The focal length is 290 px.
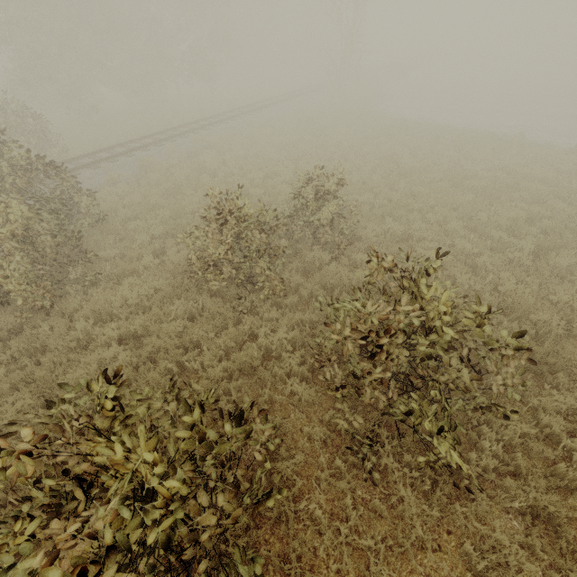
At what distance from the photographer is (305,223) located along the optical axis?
9.47m

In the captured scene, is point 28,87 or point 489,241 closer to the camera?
point 489,241

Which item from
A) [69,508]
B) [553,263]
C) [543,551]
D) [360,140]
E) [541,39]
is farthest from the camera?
[541,39]

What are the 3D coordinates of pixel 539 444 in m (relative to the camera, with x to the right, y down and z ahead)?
(3.85, 2.40, 4.42)

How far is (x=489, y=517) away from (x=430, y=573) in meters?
1.11

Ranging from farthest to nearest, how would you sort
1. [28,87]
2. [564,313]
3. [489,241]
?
1. [28,87]
2. [489,241]
3. [564,313]

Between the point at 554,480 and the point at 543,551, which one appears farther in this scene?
the point at 554,480

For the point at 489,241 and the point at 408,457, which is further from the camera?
the point at 489,241

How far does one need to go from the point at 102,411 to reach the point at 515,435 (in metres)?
5.72

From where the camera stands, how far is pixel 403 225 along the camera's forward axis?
360 inches

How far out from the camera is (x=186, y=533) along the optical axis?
7.90 feet

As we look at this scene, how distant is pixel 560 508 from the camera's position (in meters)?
3.84

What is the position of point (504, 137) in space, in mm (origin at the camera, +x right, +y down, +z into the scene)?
(12490, -8735, 16688)

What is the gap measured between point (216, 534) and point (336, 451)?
2.09 metres

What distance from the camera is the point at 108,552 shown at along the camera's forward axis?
1.75 metres

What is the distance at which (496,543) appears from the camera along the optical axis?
3518mm

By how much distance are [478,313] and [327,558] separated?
373 cm

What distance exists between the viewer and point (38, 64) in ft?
60.5

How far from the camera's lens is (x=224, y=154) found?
51.2ft

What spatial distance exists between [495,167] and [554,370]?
36.5ft

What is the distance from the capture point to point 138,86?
25.5 metres
